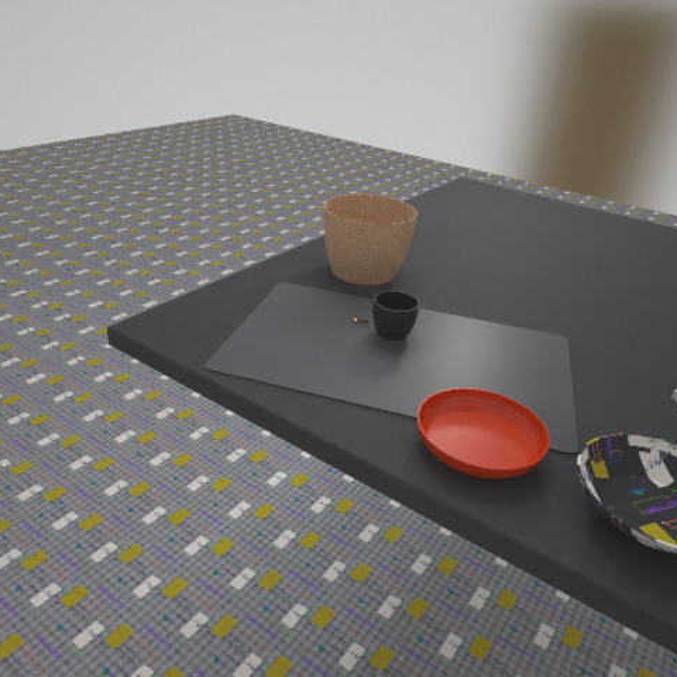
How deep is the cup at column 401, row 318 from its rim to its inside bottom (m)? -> roughly 0.036 meters
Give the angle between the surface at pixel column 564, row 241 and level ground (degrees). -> roughly 0°
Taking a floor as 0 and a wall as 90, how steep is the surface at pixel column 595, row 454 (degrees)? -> roughly 52°
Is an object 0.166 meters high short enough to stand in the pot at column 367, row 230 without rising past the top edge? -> no
